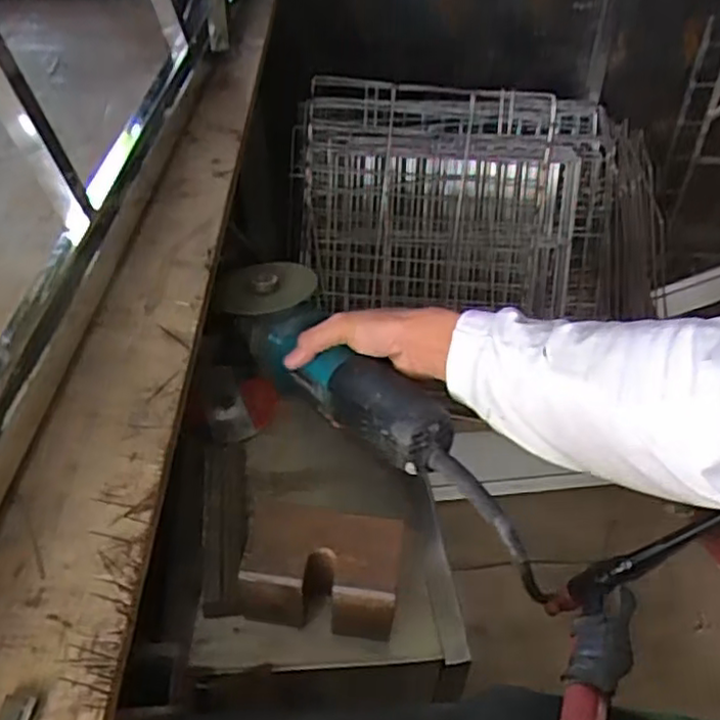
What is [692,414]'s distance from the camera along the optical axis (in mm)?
413

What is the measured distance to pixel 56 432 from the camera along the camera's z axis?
48.6cm

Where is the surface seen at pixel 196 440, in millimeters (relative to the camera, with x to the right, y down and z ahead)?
(-142, 70, 608)

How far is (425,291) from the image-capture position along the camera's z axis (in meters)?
1.46

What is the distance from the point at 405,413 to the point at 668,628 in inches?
34.28

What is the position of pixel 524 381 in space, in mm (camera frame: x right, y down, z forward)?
(113, 15, 480)

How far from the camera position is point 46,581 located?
41.0 cm

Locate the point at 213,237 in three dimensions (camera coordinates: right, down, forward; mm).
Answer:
(-136, -113, 645)

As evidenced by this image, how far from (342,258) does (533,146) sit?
1.533 ft

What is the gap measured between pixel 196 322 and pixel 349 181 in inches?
33.15

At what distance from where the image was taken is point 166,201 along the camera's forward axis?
694mm

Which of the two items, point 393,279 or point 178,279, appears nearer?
point 178,279

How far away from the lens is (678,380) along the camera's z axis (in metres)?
0.42

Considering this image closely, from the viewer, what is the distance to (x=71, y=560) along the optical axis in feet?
1.37

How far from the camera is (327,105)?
4.225ft

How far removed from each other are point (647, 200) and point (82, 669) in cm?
148.4

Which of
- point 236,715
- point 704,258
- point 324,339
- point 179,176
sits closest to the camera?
point 236,715

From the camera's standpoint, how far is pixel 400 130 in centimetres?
137.9

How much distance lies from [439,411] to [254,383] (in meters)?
0.21

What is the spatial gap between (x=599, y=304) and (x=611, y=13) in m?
0.64

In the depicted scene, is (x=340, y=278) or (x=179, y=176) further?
(x=340, y=278)

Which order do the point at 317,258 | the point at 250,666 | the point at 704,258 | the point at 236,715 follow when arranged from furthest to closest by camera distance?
the point at 704,258 → the point at 317,258 → the point at 250,666 → the point at 236,715

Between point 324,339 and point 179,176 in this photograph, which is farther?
point 179,176
